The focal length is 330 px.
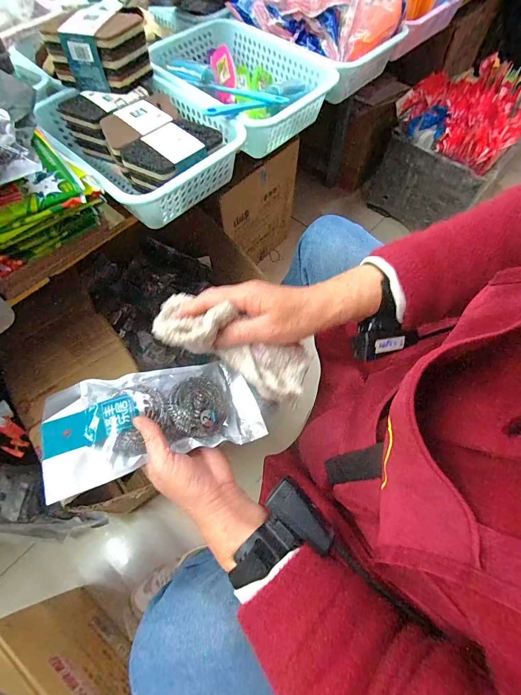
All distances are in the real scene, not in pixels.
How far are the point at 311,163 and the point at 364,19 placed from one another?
2.025 ft

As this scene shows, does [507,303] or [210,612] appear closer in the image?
[507,303]

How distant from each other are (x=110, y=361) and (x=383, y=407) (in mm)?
431

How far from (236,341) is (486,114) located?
1085 millimetres

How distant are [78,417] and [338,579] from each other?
0.934 feet

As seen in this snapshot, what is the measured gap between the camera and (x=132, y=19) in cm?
48.8

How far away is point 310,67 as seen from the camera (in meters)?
0.592

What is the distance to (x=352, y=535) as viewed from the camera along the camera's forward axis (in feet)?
1.182

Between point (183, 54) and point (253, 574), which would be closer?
point (253, 574)

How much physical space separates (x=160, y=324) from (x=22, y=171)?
0.251 m

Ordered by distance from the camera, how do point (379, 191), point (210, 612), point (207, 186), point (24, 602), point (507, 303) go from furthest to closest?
point (379, 191) > point (24, 602) > point (207, 186) > point (210, 612) > point (507, 303)

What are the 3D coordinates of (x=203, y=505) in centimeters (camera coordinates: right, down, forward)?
(-5.3, 14.8, 30.9)

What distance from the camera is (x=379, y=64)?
2.066 feet

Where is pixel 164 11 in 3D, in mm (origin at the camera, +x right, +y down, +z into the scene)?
(-194, -676, 666)

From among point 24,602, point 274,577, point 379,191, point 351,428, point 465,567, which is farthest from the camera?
point 379,191

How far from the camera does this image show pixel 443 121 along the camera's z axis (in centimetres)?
94.0

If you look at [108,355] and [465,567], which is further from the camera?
[108,355]

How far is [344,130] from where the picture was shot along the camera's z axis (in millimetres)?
1052

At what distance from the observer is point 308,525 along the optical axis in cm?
30.2

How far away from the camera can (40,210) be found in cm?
39.3

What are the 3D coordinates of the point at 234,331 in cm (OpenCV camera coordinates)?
(-2.4, -1.5, 30.3)

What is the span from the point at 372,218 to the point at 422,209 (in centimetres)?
18.2

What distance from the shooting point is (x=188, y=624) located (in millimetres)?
299
